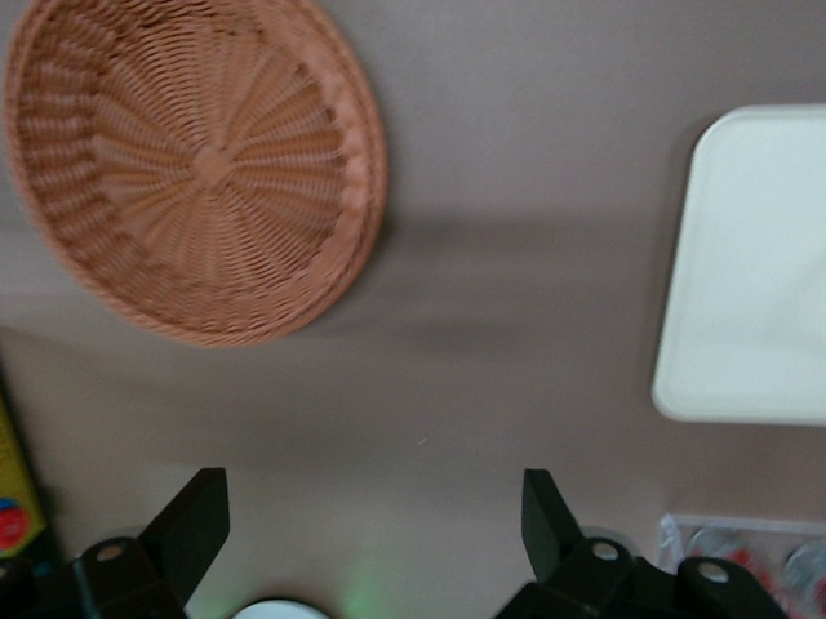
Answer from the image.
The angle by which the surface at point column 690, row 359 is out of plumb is 90 deg.
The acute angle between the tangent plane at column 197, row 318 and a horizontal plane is 52 deg.
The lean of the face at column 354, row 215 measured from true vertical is 41 deg.
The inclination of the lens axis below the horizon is 69 deg.
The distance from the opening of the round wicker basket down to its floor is 4.4 cm.
